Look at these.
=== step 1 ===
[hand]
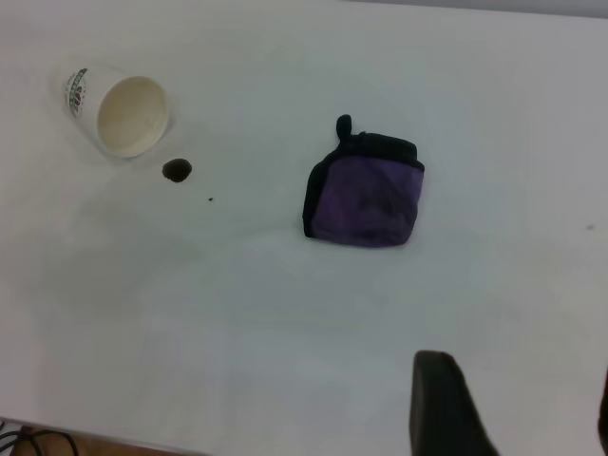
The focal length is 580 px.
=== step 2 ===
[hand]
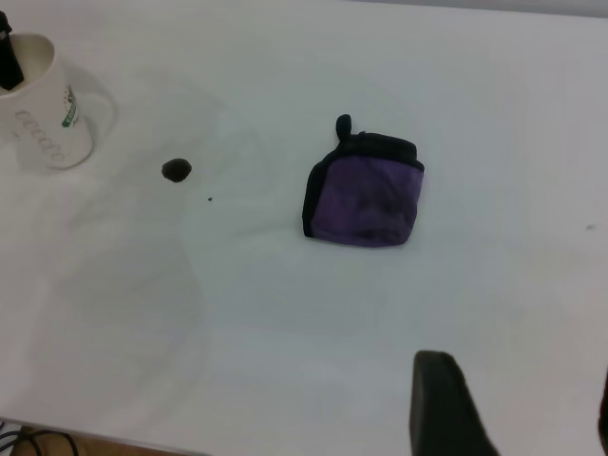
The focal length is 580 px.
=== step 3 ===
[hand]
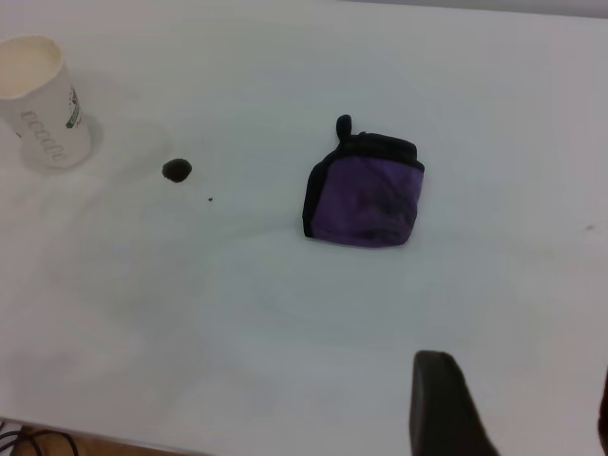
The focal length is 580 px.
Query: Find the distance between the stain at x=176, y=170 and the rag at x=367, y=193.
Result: 8.1 inches
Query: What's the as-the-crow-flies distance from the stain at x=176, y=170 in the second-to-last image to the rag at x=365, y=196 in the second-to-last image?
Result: 8.0 inches
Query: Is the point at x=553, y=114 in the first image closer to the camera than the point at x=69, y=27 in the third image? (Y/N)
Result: Y
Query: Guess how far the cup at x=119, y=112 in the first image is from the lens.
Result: 24.3 inches
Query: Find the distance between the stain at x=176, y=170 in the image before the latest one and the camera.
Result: 24.1 inches
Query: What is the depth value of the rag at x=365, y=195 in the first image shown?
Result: 22.1 inches
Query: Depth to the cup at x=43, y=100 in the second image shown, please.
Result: 21.3 inches
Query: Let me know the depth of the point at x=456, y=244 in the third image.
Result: 21.5 inches
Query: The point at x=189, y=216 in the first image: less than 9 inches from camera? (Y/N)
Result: N
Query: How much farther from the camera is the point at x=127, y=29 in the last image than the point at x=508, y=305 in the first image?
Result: 9.1 inches
